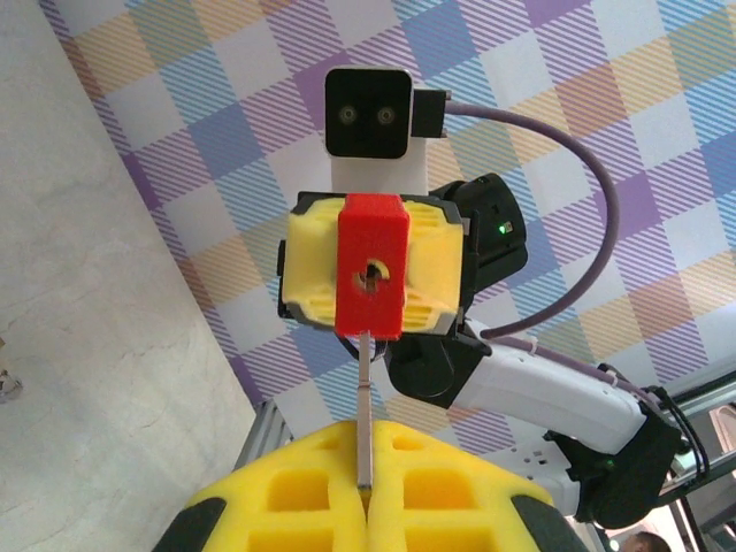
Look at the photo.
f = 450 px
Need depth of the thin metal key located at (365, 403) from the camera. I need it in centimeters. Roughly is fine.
8

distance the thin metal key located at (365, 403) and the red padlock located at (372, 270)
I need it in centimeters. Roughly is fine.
5

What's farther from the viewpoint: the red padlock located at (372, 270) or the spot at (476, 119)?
spot at (476, 119)

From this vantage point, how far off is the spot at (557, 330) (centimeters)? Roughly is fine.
74

